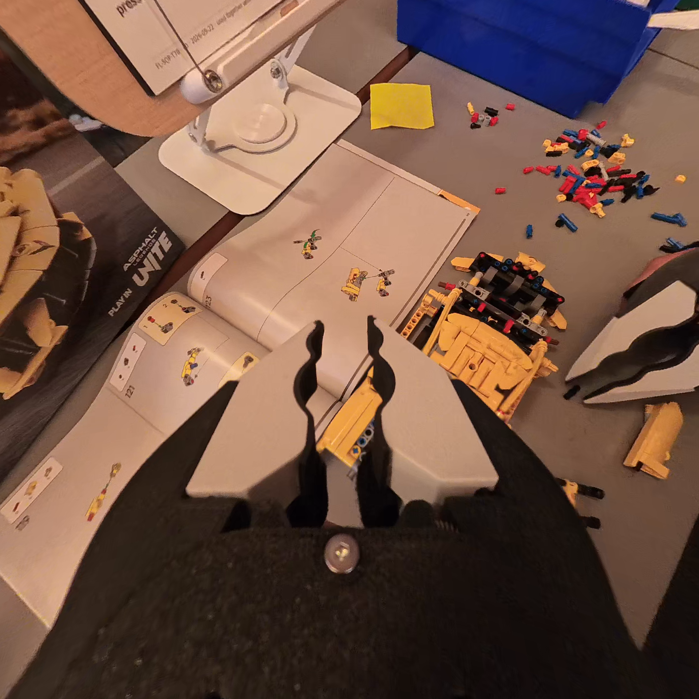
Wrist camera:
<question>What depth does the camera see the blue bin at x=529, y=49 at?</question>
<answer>The camera sees the blue bin at x=529, y=49 at a depth of 33.1 centimeters.</answer>
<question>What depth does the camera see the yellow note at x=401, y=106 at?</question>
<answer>The camera sees the yellow note at x=401, y=106 at a depth of 37.0 centimeters.</answer>
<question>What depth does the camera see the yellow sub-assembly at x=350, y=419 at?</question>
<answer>The camera sees the yellow sub-assembly at x=350, y=419 at a depth of 21.9 centimeters.</answer>
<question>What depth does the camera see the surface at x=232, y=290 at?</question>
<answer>The camera sees the surface at x=232, y=290 at a depth of 27.3 centimeters.</answer>
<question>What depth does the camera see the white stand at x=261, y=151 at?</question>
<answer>The camera sees the white stand at x=261, y=151 at a depth of 34.9 centimeters.</answer>
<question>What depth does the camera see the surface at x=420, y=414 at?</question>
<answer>The camera sees the surface at x=420, y=414 at a depth of 8.2 centimeters.</answer>
